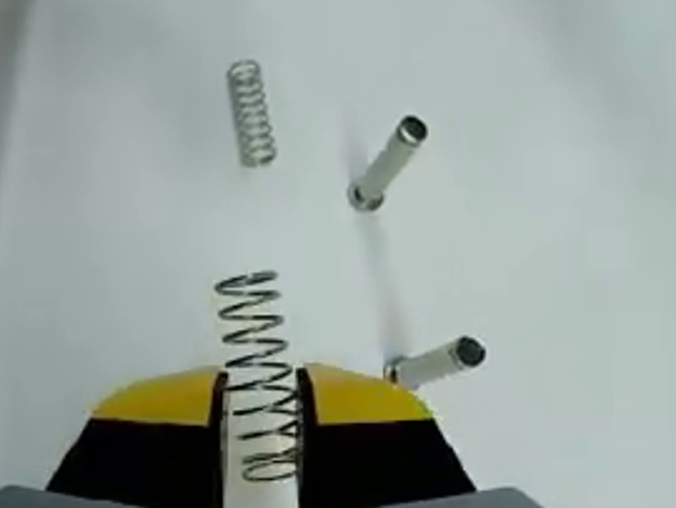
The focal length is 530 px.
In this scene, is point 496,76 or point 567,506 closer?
point 567,506

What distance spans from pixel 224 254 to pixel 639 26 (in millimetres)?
412

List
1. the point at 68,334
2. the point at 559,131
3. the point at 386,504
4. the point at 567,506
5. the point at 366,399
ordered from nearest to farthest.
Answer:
the point at 386,504
the point at 366,399
the point at 68,334
the point at 567,506
the point at 559,131

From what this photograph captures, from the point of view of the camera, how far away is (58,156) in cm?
21.0

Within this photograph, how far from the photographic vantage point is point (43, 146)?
0.209 metres

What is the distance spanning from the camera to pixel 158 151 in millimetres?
225

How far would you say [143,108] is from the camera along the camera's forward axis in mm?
231

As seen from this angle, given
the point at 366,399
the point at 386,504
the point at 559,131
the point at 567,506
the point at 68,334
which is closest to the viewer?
the point at 386,504

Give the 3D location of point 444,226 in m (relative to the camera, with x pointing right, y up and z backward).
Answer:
(0.051, 0.012, -0.253)

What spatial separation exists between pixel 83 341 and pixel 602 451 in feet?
0.804

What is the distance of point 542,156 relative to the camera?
0.951 feet

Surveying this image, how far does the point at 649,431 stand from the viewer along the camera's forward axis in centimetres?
24.4

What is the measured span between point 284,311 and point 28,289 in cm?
10.4

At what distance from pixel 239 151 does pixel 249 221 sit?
35mm

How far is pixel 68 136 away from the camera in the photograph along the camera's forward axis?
0.704ft

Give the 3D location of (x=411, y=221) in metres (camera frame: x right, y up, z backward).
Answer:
(0.035, 0.015, -0.249)

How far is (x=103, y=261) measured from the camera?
20.1cm

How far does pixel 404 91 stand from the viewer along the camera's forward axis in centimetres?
27.8

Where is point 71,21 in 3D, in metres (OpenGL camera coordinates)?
(-0.140, 0.120, -0.236)

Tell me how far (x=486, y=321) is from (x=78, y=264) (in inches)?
7.10

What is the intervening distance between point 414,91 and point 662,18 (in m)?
0.336

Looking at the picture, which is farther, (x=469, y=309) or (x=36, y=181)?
(x=469, y=309)

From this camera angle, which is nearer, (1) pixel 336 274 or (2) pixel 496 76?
(1) pixel 336 274
